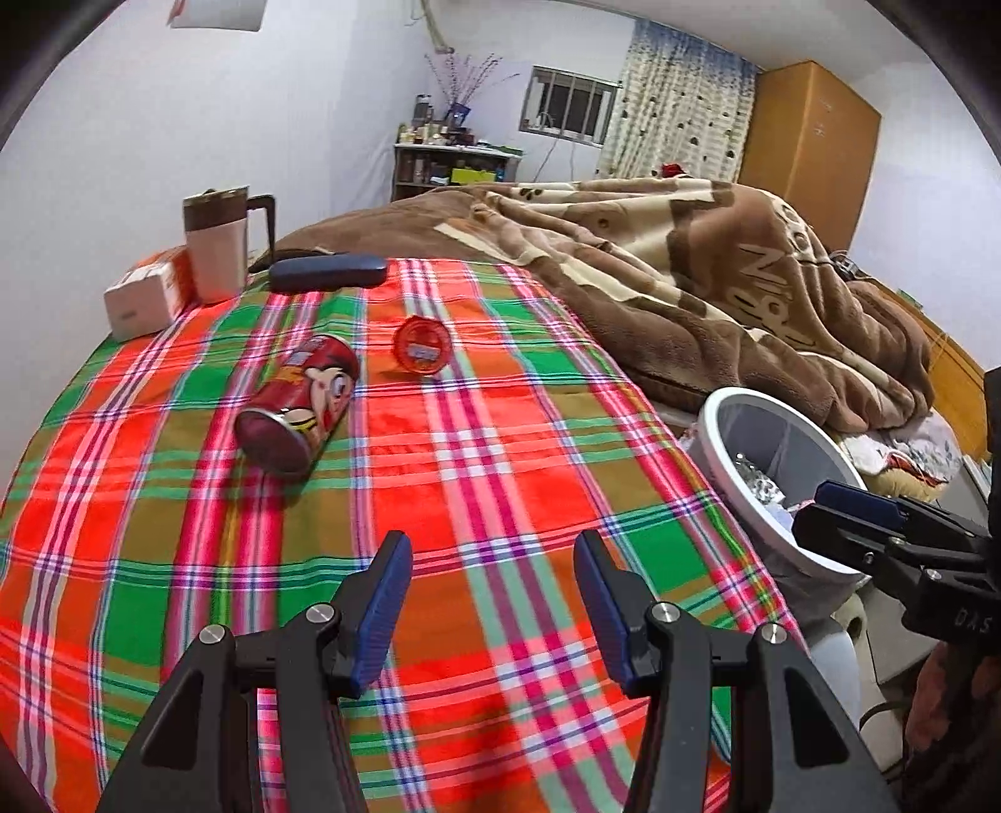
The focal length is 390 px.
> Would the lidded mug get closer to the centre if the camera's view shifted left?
yes
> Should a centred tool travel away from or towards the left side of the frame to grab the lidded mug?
towards
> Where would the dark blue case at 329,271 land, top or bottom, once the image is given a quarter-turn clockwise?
top
